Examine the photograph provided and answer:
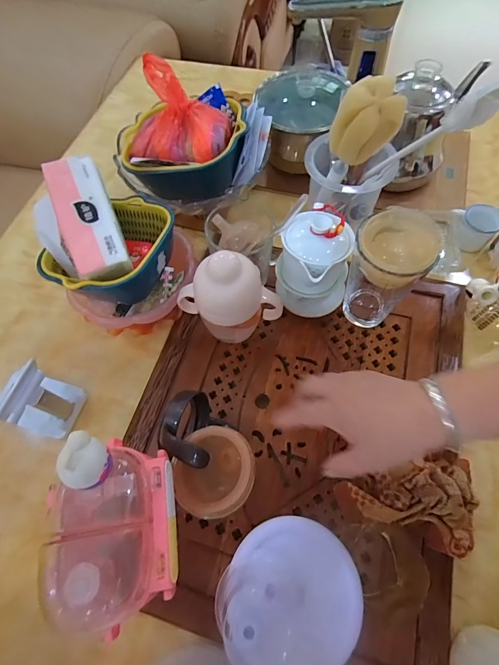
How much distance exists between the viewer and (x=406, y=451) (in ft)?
0.908

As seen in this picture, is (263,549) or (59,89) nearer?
(263,549)

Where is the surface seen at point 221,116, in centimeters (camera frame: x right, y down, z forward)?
(-4.0, -30.5, 49.4)

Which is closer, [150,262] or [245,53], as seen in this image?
[150,262]

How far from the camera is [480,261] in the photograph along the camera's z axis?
0.522 m

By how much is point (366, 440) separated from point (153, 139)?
471mm

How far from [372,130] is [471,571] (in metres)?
0.444

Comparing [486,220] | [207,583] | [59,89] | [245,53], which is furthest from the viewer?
[245,53]

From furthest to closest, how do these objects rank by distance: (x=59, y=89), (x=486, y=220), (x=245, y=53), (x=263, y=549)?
1. (x=245, y=53)
2. (x=59, y=89)
3. (x=486, y=220)
4. (x=263, y=549)

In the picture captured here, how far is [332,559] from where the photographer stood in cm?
26.3

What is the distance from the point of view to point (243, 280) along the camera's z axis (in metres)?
0.367

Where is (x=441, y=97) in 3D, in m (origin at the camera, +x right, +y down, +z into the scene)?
(0.274, -0.335, 0.498)

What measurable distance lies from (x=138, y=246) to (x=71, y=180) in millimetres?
116

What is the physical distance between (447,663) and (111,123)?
934mm

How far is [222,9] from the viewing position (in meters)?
0.912

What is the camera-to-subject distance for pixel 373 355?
1.519 ft

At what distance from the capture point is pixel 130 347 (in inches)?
19.43

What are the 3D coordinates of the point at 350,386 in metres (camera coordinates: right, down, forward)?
(0.089, 0.047, 0.308)

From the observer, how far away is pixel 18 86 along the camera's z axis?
92.2cm

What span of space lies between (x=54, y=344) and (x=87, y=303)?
0.103 meters

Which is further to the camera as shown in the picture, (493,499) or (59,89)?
(59,89)

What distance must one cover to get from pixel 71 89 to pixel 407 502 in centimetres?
109.5

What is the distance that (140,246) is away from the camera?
47.6 cm
